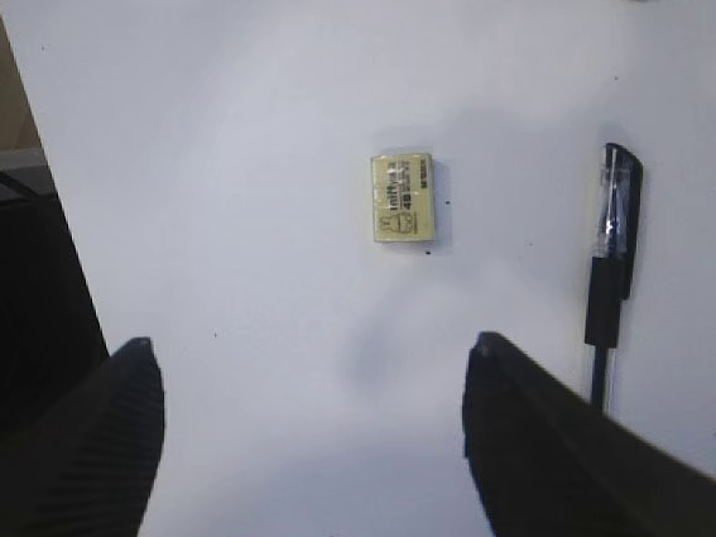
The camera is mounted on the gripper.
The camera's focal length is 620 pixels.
**I need the approach-axis distance from the fingertips to the eraser. In cm, please.**
Around 10.7 centimeters.

**Is the pointing axis of your fingers within 2 centimeters of the eraser? Write 1 for yes and 0 for no.**
0

**can u tell if the pen is left or right of gripper**
Right.

**How far does the hand need to go straight ahead to be even with the pen in cm?**
Around 8.5 centimeters.

